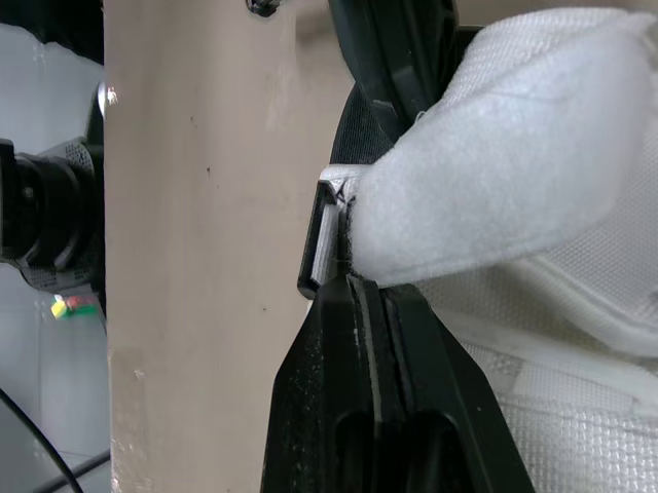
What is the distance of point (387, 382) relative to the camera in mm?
62

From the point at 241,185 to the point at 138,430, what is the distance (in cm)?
15.6

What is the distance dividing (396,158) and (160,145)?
18.7 centimetres

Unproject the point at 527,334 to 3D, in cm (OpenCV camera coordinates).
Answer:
(4.9, 2.0, 9.9)

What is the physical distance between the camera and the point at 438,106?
3.07 inches

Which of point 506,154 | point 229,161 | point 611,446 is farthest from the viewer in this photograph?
point 229,161

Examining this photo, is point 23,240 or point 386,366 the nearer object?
point 386,366

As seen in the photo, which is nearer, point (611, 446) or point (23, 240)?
point (611, 446)

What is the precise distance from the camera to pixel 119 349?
0.772 feet

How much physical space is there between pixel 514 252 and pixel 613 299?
4.8 centimetres

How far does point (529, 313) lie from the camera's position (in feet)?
0.32

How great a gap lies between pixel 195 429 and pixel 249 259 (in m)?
0.10

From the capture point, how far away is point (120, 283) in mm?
233

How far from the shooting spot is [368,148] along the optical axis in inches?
4.54

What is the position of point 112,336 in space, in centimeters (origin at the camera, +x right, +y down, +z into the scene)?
(-12.9, 5.0, 23.7)

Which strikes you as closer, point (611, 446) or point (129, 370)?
point (611, 446)

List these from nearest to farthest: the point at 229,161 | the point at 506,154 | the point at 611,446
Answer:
the point at 506,154 < the point at 611,446 < the point at 229,161

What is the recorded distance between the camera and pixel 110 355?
0.24m

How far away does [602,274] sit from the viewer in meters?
0.09

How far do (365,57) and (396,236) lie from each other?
0.150ft

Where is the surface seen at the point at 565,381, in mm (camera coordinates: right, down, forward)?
(56, 31, 94)

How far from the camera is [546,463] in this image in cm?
8.6

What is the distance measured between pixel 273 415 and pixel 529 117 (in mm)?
61
